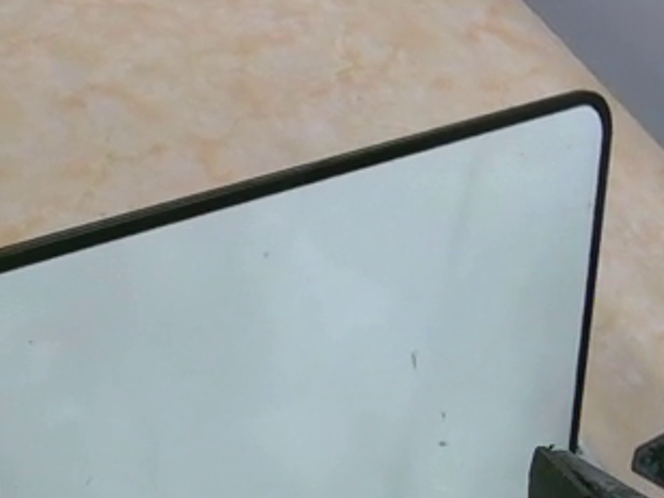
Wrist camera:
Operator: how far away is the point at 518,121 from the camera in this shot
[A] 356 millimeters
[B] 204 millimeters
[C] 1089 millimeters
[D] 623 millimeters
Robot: A
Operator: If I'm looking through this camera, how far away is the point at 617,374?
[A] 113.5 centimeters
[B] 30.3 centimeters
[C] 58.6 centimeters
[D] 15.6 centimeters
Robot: C
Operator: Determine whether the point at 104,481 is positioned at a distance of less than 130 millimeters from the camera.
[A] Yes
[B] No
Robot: B
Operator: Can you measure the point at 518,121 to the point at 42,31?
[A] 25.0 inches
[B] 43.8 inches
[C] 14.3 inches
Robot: C
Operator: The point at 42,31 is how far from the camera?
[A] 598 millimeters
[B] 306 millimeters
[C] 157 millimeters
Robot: A
